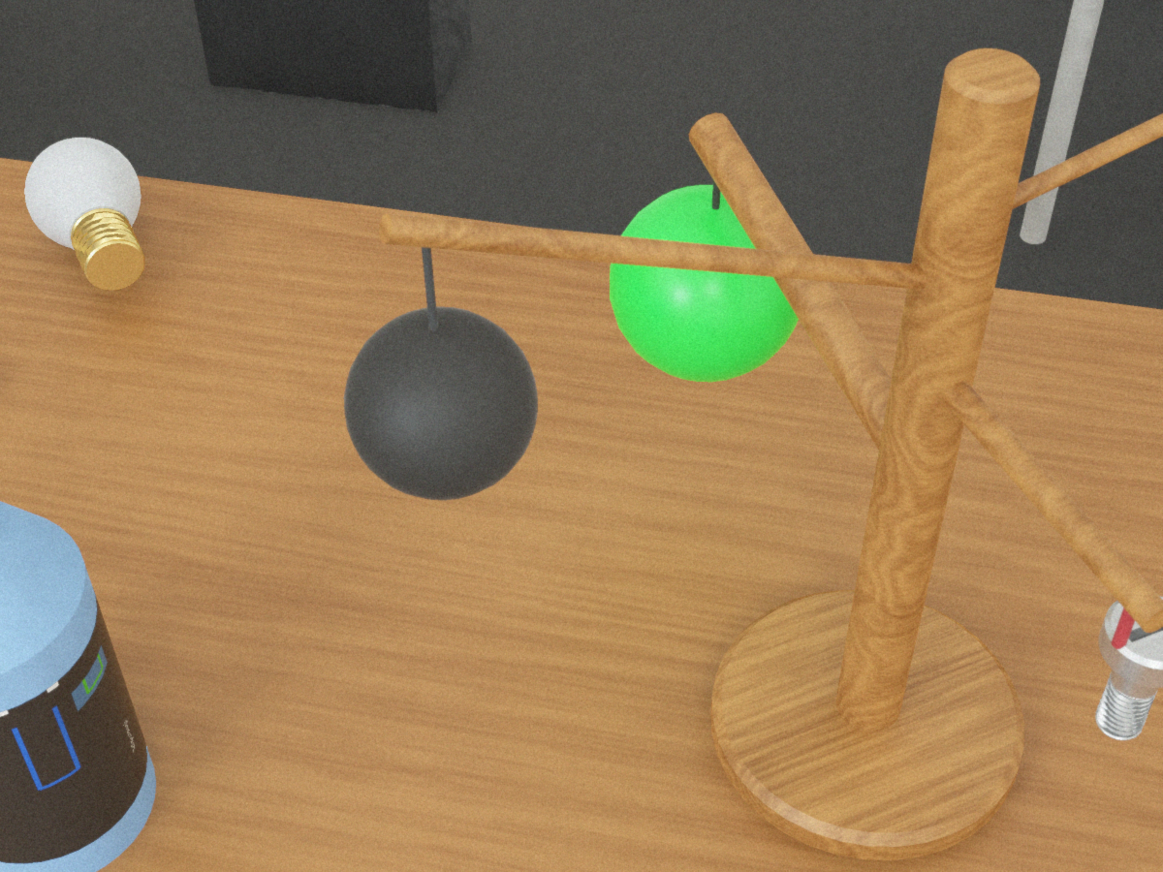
Measured in 3D, the distance from the ball at (441, 404) to the bulb at (89, 207) is 401 mm.
From the lens, the bulb at (89, 207) is about 692 mm away.
Pixel (869, 0) is farther from the camera than the bolt at (1128, 677) by 1776 mm.
